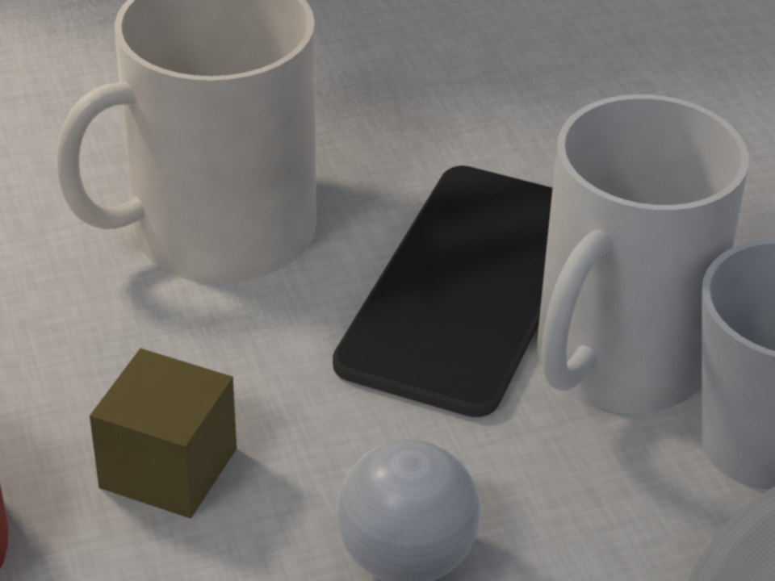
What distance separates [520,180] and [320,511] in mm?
226

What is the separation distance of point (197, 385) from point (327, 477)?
0.221 feet

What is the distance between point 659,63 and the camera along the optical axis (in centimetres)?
97.0

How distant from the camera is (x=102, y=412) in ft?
2.328

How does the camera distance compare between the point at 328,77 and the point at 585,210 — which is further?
the point at 328,77

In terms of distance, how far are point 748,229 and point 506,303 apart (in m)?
0.136

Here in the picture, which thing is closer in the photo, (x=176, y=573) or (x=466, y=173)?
(x=176, y=573)

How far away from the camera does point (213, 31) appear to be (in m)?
0.839

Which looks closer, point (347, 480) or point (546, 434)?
point (347, 480)

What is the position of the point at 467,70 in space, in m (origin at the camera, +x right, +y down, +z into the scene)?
(0.043, -0.116, 0.962)

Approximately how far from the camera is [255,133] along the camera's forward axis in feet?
2.562

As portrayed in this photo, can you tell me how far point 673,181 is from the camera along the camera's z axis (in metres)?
0.778

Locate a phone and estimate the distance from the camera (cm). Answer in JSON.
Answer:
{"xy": [455, 296], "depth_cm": 81.5}

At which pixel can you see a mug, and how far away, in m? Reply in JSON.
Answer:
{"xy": [635, 248], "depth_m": 0.714}

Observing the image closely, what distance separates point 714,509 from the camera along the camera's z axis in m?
0.734

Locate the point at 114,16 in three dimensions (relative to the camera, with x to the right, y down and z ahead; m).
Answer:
(-0.150, -0.150, 0.994)

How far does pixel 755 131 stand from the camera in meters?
0.927

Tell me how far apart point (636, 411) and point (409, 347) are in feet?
0.332

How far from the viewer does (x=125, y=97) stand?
780mm
